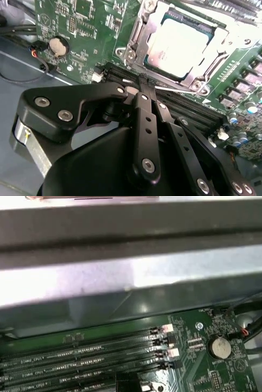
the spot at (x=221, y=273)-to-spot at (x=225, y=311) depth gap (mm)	172
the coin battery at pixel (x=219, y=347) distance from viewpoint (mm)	203
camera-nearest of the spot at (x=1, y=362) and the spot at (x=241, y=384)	spot at (x=1, y=362)
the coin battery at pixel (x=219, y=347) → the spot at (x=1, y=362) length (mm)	188
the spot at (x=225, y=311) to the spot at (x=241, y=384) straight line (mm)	70
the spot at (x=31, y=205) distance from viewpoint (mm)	217
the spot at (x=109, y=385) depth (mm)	173
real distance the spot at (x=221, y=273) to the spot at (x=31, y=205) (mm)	228
